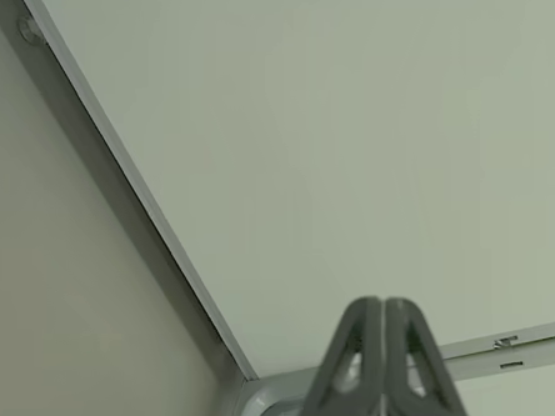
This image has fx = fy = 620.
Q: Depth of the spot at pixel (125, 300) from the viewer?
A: around 87.6 centimetres
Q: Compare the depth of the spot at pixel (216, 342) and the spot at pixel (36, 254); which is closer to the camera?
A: the spot at pixel (36, 254)
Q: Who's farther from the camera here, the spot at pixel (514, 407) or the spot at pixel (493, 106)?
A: the spot at pixel (514, 407)
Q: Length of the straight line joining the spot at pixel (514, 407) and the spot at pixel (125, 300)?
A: around 62.2 centimetres
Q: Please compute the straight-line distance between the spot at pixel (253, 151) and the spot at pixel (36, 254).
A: around 28.5 centimetres
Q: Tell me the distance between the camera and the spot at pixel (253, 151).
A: around 80.7 centimetres
